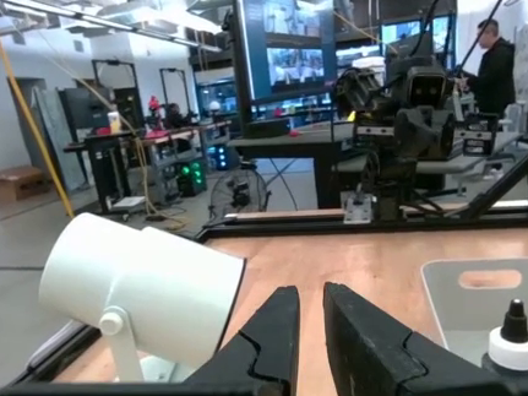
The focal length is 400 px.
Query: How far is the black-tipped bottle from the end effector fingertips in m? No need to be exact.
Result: 0.22
